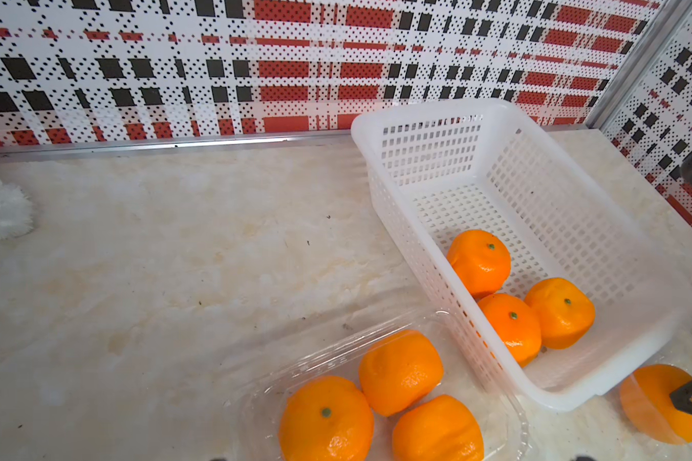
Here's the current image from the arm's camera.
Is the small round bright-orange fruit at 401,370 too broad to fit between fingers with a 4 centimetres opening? yes
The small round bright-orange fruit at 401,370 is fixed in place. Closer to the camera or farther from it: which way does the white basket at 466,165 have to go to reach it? closer
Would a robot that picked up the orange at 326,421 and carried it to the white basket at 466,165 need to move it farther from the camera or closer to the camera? farther
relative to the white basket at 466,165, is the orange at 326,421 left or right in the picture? left
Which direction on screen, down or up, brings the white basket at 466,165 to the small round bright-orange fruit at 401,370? down
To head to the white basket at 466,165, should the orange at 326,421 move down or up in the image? up
